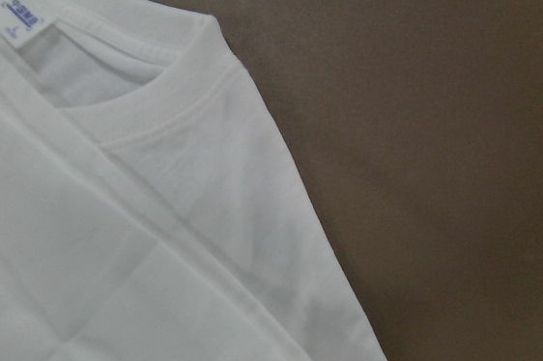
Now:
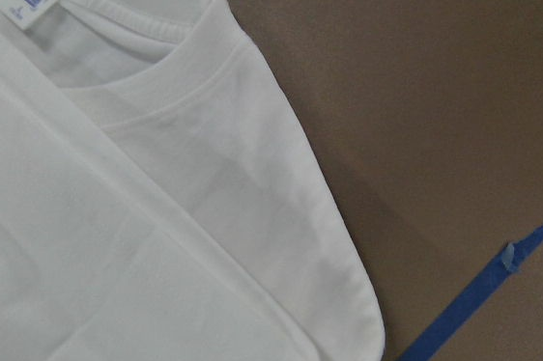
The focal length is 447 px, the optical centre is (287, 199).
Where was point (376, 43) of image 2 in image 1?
[472, 137]
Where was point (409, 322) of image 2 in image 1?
out of view
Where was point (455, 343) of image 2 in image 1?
out of view
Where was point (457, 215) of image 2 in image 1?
out of view
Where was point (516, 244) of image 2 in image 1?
out of view
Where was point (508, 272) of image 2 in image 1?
out of view
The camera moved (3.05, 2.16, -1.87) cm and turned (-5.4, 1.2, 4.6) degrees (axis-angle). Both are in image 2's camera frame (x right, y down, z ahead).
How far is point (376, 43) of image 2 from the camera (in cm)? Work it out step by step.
Same point in image 1: (472, 137)
Lens distortion: small
Without the rotation = (472, 137) rotated by (5.4, -1.2, -4.6) degrees = (457, 80)
Shift in x = 457 - 376 = 81 px
Pixels from centre = 457 - 287 = 170 px
Depth = (focal length × move right - pixels from centre × move ahead) / shift = (447 × 3.05 - 170 × (-1.87)) / 81 = (1363.35 - (-317.9)) / 81 = 1681.25 / 81 = 20.8 cm
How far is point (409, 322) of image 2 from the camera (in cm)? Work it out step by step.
Same point in image 1: out of view, so can't triangulate
Depth by eye ≈ 20.5 cm
